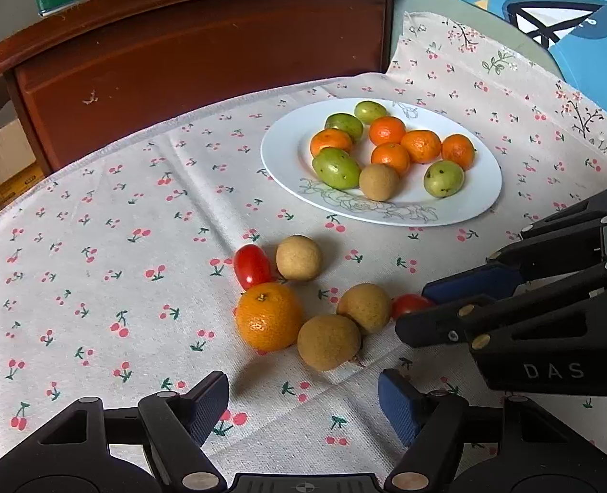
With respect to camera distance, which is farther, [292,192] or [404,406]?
[292,192]

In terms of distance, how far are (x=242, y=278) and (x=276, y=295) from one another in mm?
35

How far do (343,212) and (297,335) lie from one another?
0.093m

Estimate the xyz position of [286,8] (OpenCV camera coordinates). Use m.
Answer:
(-0.019, -0.265, 0.332)

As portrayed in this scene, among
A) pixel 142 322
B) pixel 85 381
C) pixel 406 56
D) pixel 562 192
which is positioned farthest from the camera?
pixel 406 56

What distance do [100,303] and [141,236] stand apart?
0.061 meters

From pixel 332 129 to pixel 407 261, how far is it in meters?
0.127

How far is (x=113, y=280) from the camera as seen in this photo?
0.213 m

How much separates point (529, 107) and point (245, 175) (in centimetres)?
31.1

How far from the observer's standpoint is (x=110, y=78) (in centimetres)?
27.9

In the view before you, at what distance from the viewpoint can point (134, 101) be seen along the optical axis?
12.26 inches

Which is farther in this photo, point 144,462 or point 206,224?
point 206,224

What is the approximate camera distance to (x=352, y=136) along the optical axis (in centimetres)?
29.3

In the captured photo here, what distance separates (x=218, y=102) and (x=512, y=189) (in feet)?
1.020

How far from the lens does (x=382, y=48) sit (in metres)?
0.437

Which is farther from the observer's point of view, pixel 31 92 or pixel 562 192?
pixel 562 192

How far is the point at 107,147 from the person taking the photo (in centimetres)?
31.8

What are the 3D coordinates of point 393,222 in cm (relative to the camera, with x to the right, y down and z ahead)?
(5.7, -1.6, 22.2)

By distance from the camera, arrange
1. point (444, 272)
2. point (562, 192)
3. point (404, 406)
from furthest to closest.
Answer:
point (562, 192), point (444, 272), point (404, 406)

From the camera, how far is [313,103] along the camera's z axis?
389 millimetres

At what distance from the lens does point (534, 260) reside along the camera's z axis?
0.143 meters

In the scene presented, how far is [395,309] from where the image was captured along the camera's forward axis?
17.8 centimetres

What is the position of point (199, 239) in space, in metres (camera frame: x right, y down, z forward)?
(-0.071, -0.006, 0.237)
